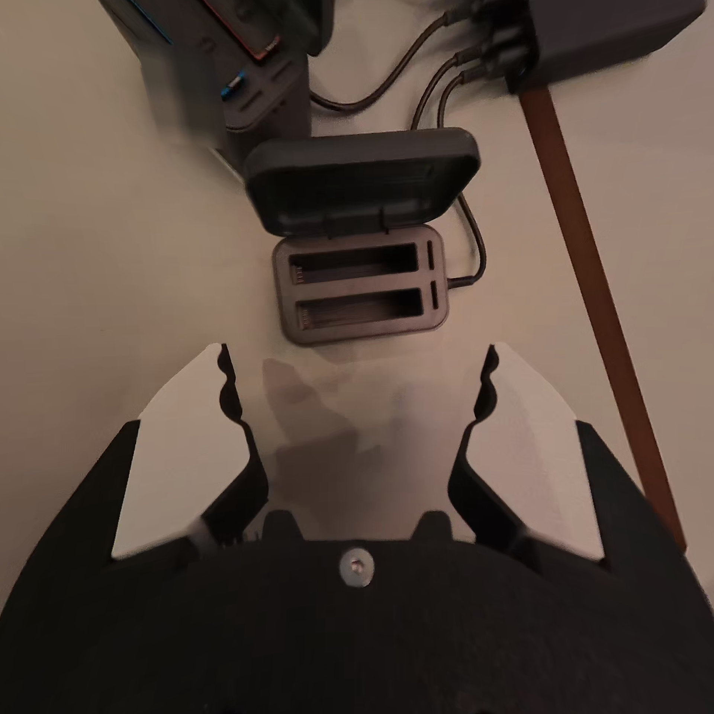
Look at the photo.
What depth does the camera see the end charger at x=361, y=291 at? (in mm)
From the lens, the end charger at x=361, y=291 is about 131mm away.

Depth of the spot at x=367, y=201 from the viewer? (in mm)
The camera sees the spot at x=367, y=201 at a depth of 114mm.

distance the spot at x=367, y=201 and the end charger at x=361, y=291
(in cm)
The distance separating the spot at x=367, y=201 and the end charger at x=361, y=291 is roughly 3.5cm.

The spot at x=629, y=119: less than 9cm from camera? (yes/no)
No.

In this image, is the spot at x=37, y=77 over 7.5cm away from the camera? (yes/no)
Yes.

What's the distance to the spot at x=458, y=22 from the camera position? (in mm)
In camera coordinates, the spot at x=458, y=22 has a depth of 172mm.

